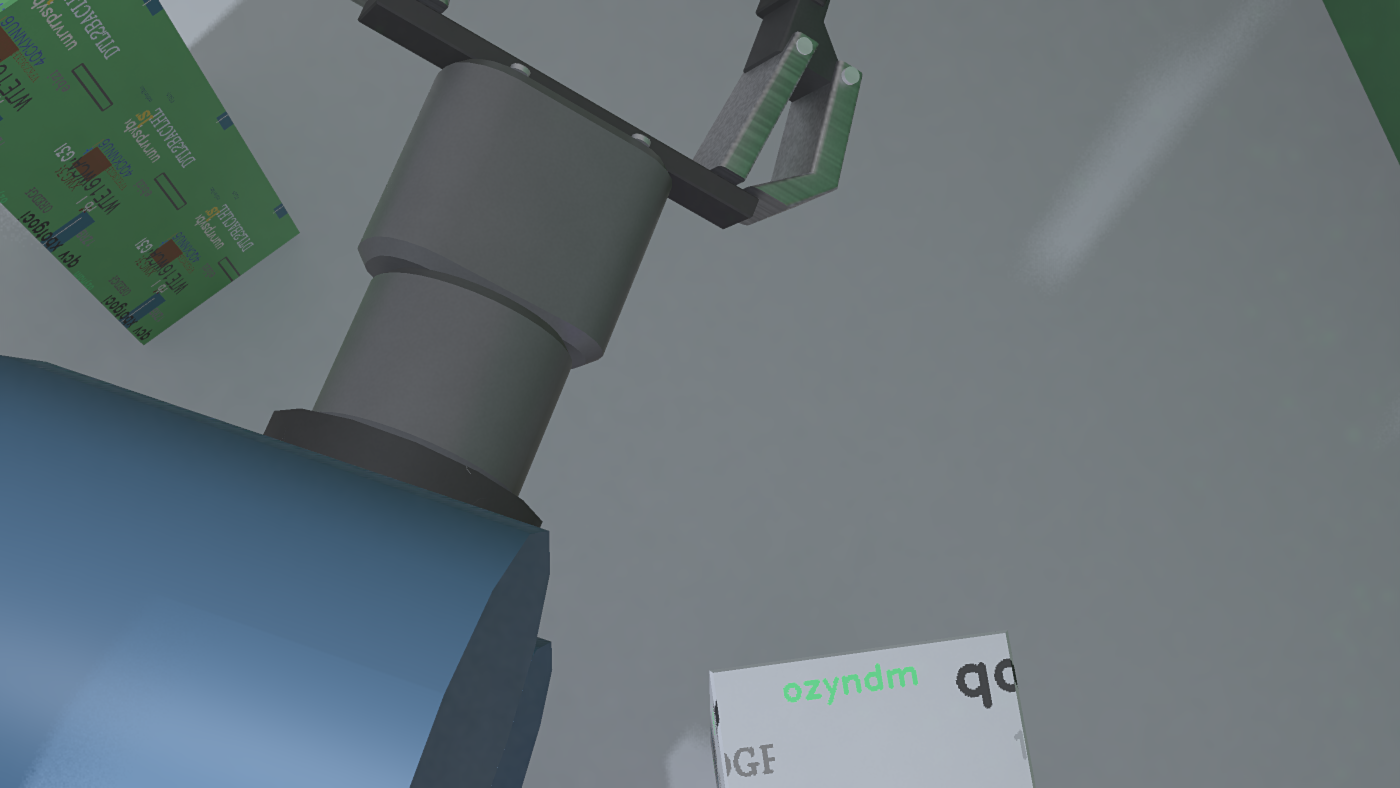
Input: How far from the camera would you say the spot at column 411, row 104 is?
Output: Roughly 70.2 cm from the viewpoint.
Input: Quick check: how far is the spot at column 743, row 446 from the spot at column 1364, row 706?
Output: Somewhere around 22.8 cm.
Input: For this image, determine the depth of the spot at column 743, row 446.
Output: Maybe 66.6 cm.
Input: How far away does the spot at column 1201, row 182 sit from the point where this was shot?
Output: Depth: 69.1 cm.
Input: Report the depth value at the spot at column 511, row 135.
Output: It's roughly 44.0 cm from the lens.
